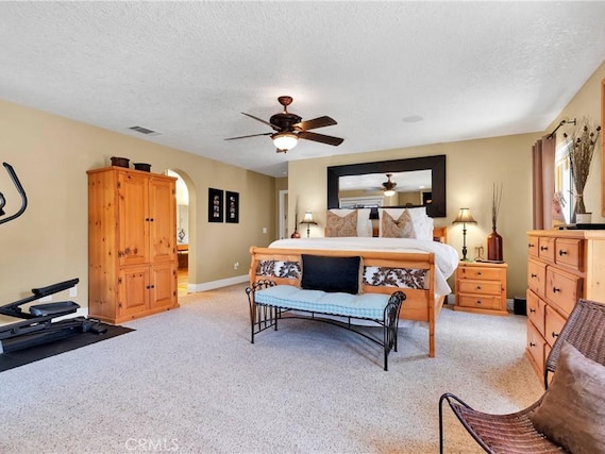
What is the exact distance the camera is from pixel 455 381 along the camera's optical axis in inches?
96.3

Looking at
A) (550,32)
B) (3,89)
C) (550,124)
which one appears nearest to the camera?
(550,32)

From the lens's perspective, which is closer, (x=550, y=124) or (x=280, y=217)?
(x=550, y=124)

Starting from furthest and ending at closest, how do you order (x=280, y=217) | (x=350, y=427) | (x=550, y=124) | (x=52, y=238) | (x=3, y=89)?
(x=280, y=217), (x=550, y=124), (x=52, y=238), (x=3, y=89), (x=350, y=427)

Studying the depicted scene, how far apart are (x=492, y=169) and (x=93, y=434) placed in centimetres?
555

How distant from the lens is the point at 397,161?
18.1 ft

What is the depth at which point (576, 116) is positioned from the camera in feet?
10.9

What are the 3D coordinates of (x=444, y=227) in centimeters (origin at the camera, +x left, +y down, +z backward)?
(-227, 0, -521)

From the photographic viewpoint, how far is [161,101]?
133 inches

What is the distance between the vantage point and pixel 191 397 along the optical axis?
2.13 metres

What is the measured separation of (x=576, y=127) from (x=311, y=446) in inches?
149

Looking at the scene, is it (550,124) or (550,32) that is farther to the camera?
(550,124)

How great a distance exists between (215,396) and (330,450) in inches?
35.1

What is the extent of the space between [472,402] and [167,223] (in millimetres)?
4096

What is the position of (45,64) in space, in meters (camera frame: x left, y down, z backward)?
(2.16, -1.36, -2.57)

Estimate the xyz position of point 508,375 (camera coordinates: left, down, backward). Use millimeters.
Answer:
(-1597, 1157, -2554)

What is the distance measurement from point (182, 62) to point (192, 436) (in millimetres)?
2687

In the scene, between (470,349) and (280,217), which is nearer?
(470,349)

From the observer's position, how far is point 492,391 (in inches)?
90.5

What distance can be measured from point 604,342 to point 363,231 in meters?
3.97

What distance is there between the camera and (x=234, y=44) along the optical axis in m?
2.34

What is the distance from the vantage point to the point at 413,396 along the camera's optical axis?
2.22 meters

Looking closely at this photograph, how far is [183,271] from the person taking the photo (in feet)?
27.0
